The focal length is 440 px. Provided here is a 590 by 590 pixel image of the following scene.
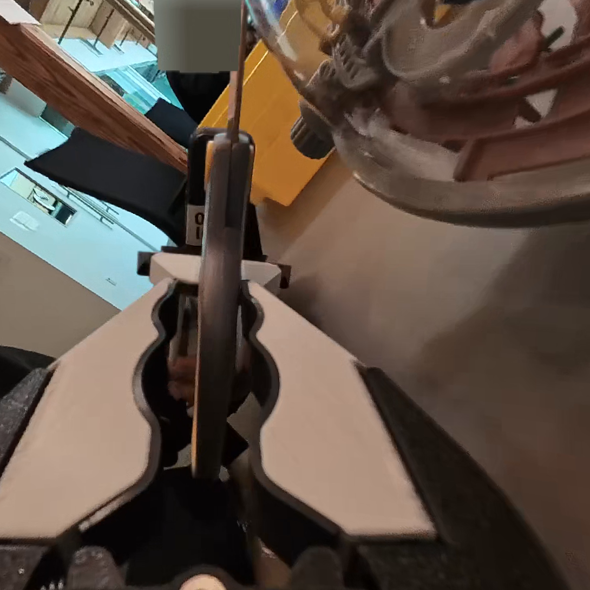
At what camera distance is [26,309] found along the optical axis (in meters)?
3.873

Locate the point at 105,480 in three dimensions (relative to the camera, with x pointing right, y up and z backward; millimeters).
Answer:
(-31, -30, -64)

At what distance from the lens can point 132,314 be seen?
107 mm

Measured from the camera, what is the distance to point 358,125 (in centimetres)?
12.7

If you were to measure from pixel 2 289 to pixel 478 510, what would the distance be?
465.5 centimetres

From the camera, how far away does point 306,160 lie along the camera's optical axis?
0.422m

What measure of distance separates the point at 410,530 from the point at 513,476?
8.4cm

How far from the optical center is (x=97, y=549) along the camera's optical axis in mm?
54

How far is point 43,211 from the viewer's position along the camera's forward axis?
170.12 inches

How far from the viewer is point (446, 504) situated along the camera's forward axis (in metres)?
0.071

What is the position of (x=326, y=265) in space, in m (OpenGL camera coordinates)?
(0.017, 0.018, -0.303)

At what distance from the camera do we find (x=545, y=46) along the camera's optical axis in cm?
8.7

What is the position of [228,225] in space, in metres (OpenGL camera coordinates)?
(-0.023, 0.022, -0.140)

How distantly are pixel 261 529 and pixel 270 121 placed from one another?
0.372 m

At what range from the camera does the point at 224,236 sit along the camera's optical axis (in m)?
0.139
